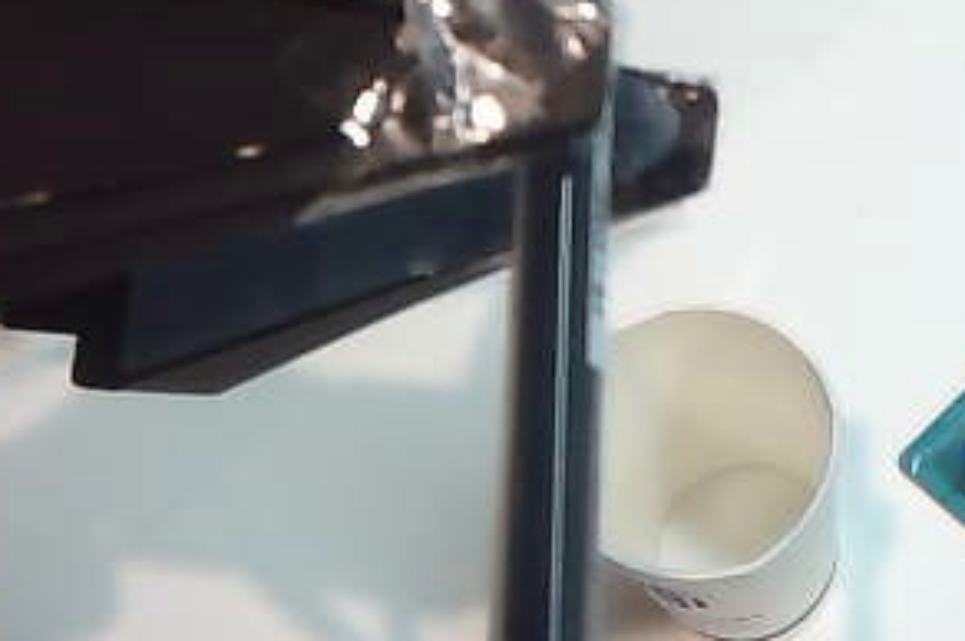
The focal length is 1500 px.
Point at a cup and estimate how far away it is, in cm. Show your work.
Position in the image: (715, 408)
Endpoints: (717, 312), (717, 639)
Span in the image = 639 − 312 = 327 px
Actual span ≈ 8.7 cm
Distance = focal length × actual span / span in the image = 1500 × 8.7 / 327 = 39.9 cm
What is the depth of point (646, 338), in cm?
38.9
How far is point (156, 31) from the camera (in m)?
0.13
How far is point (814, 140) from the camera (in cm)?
51.2
